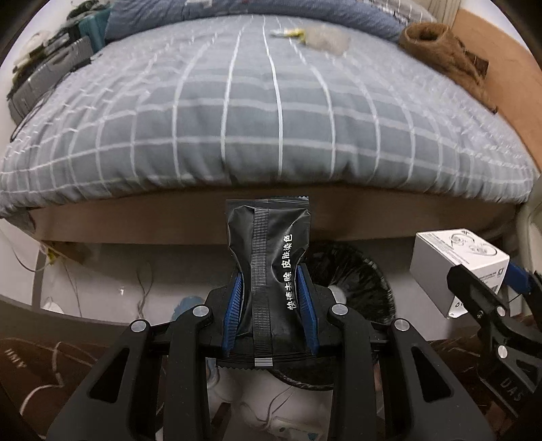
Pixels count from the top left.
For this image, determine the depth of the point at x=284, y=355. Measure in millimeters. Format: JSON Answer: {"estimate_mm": 81}
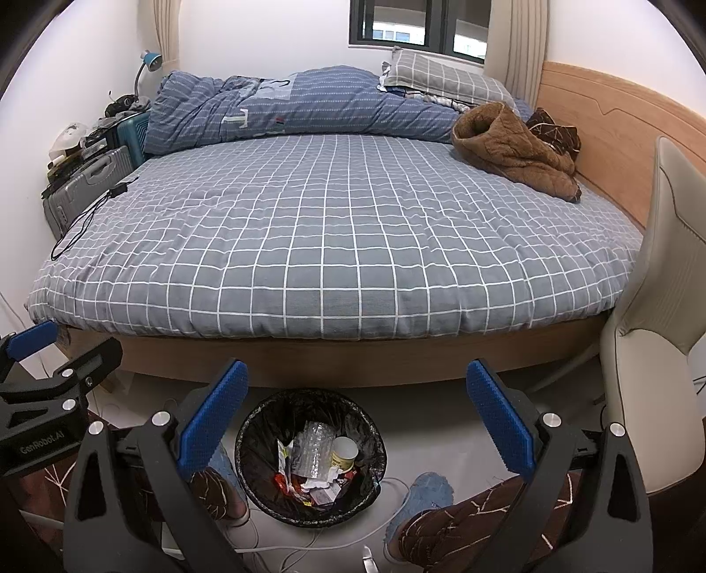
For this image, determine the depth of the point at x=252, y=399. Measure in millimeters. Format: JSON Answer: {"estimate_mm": 709}
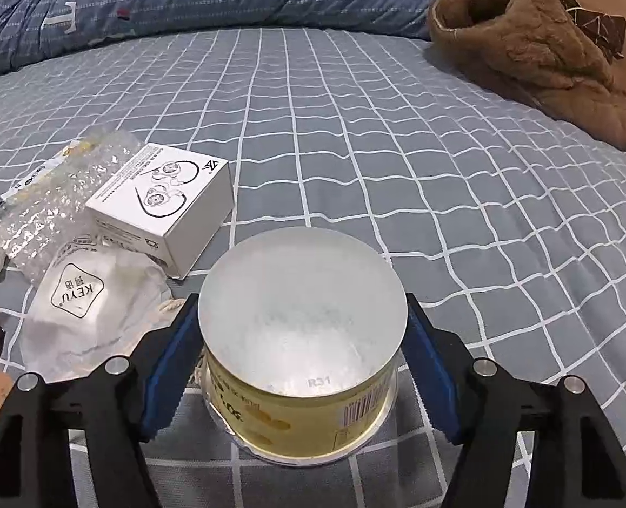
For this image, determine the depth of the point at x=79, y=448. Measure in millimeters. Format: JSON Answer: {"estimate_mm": 108}
